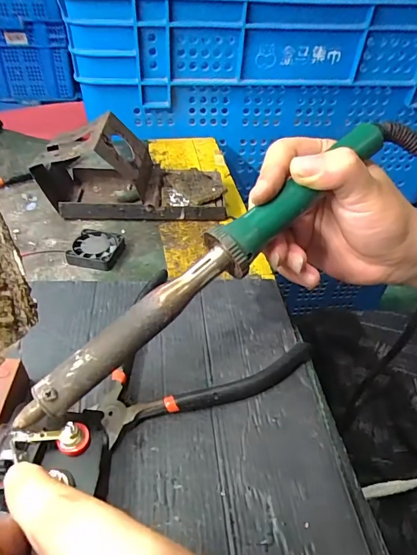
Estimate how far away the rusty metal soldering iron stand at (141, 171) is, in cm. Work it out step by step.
Edge pixels: (30, 172), (219, 174)
Physical size ~ 18.6 cm
Size in pixels = sqrt((219 - 30)**2 + (174 - 172)**2) = 189 px
Focal length ~ 410 px
Distance from the camera = focal length * physical size / size in pixels = 410 * 18.6 / 189 = 40.3 cm
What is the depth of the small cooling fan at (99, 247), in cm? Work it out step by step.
Edge pixels: (66, 250), (124, 250)
Physical size ~ 5.1 cm
Size in pixels = 124 - 66 = 58 px
Distance from the camera = focal length * physical size / size in pixels = 410 * 5.1 / 58 = 36.1 cm
